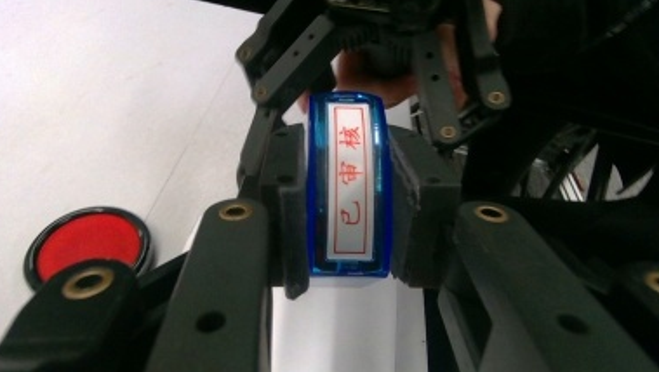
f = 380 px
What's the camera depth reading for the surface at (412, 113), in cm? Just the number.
41.2

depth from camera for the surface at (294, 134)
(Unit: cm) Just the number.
10.5

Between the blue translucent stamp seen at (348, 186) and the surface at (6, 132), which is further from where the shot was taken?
surface at (6, 132)

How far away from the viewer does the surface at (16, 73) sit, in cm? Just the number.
33.5

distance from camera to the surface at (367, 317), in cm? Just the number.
24.3

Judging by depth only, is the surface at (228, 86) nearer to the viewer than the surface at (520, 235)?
No

